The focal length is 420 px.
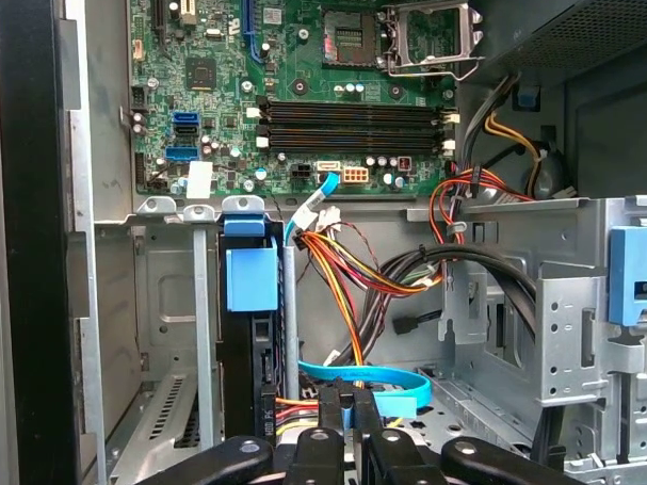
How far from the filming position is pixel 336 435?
0.113 metres

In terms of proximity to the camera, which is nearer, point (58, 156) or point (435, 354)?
point (58, 156)

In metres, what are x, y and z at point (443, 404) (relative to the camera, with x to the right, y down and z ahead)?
(0.085, 0.114, 0.296)

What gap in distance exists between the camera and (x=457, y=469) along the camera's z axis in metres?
0.098

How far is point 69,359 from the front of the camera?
15.0 cm

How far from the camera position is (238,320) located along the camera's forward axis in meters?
0.179

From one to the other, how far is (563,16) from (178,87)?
0.249 meters

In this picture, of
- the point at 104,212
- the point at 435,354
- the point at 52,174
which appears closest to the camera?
the point at 52,174

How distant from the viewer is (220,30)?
305mm

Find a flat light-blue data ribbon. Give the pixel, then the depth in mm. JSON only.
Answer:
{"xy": [388, 393], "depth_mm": 162}

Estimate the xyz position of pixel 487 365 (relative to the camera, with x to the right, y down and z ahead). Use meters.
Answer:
(0.118, 0.088, 0.303)

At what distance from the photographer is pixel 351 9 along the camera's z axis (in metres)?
0.321

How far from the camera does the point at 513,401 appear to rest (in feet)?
0.892

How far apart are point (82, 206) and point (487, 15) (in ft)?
0.976

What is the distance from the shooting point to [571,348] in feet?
0.653

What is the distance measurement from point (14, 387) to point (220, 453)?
3.83 inches

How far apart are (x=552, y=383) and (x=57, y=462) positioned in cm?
21.0

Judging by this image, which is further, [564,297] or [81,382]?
[564,297]
